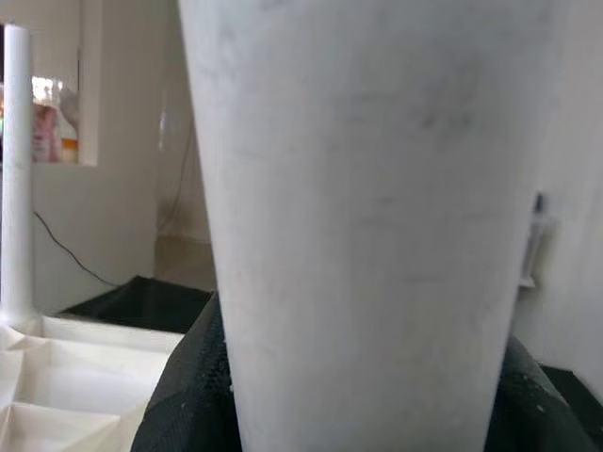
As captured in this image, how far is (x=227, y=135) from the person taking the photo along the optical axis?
4.7 cm

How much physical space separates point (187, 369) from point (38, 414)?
0.415 metres

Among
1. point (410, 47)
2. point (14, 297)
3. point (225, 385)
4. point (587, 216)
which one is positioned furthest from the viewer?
point (587, 216)

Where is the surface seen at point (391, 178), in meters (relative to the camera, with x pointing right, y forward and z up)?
(0.010, 0.043, 0.005)

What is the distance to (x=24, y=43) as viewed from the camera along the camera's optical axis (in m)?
0.514

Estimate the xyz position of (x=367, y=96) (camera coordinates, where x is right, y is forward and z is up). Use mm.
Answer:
(7, 40, 13)

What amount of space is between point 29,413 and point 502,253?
1.516 feet

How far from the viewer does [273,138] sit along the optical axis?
0.144ft

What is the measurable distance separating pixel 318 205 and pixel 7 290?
0.639 meters

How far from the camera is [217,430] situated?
2.25 inches

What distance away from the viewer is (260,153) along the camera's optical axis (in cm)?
4.5

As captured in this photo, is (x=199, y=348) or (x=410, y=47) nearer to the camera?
(x=410, y=47)

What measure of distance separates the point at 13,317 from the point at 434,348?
642mm

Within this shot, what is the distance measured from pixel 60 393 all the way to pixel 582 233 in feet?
2.983

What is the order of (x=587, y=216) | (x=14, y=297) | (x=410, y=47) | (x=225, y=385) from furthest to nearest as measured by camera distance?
(x=587, y=216)
(x=14, y=297)
(x=225, y=385)
(x=410, y=47)

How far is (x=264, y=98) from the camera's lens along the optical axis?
0.140 feet

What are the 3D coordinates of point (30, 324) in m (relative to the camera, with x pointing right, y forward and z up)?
(-0.378, 0.526, -0.141)

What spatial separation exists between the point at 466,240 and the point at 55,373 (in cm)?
53.4

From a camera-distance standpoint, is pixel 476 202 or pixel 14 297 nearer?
pixel 476 202

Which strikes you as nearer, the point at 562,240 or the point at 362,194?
the point at 362,194

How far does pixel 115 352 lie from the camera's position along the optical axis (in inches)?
19.39

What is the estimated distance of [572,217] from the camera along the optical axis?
31.12 inches

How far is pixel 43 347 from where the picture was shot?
48.6 centimetres
